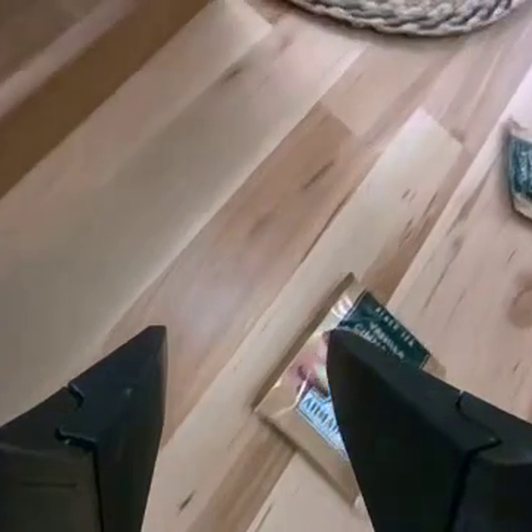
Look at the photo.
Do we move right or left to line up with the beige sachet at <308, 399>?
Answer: Hmm, right.
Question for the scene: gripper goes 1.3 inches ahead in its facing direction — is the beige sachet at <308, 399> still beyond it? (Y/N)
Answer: Y
